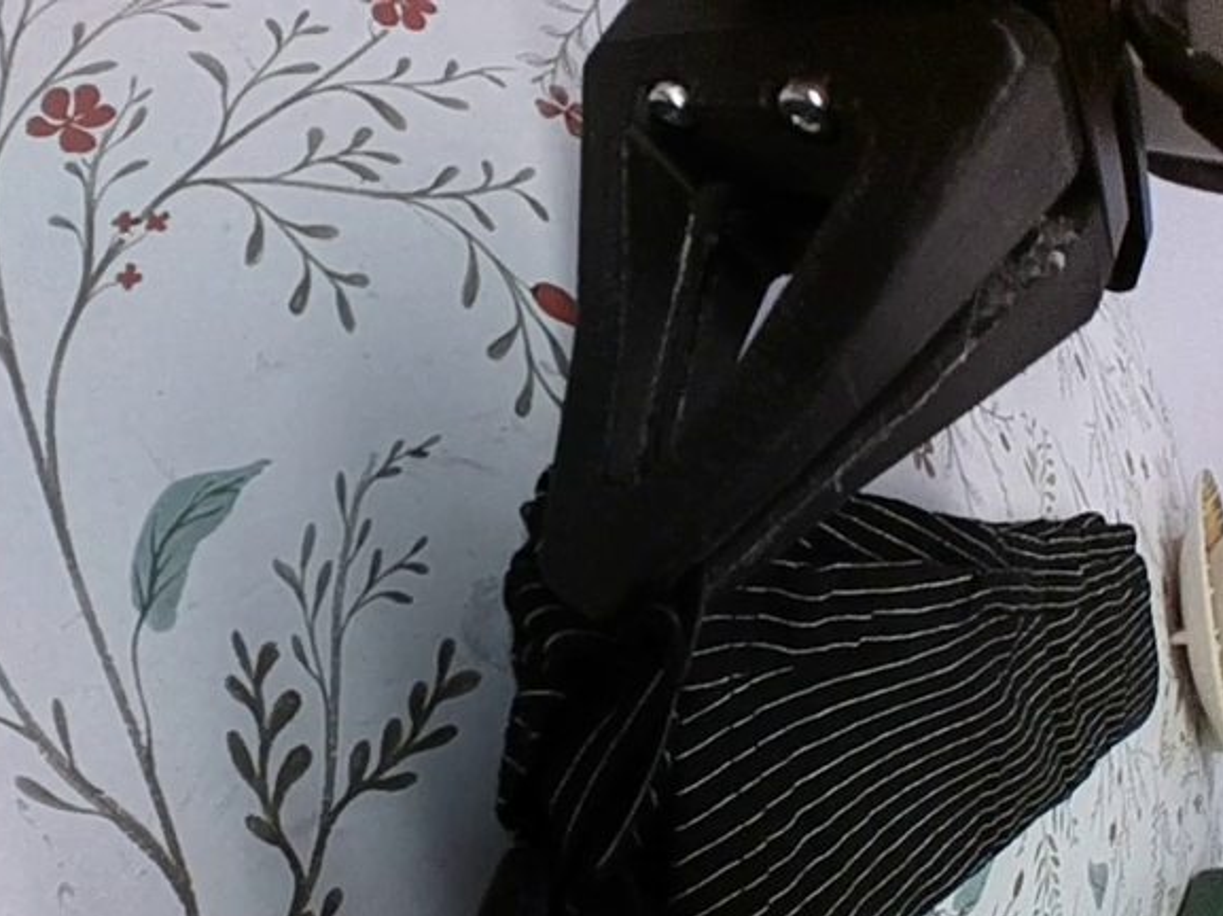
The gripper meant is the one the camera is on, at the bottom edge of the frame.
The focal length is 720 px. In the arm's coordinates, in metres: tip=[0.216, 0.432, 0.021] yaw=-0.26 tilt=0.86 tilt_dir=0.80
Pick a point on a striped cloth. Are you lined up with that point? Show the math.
Striped cloth: pixel (753, 779)
Where the gripper would land if lowered straight down: (525, 860)
Gap right in the picture: about 0.035 m
Gap up in the picture: about 0.010 m
Picture right, in the arm's axes = (cos(yaw), sin(yaw)) = (cos(-0.26), sin(-0.26)) = (0.966, -0.257)
Picture up, in the arm's axes = (-sin(yaw), cos(yaw)) = (0.257, 0.966)
Move = gap right * picture right + gap up * picture up = 0.035 * (0.966, -0.257) + 0.010 * (0.257, 0.966) = (0.036, 0.001) m
Goal = tip + move = (0.216, 0.432) + (0.036, 0.001) = (0.252, 0.433) m
Distance to move = sqrt(0.036^2 + 0.001^2) = 0.036 m
Lined up (within 0.02 m)? 0.036 >= 0.02, so no
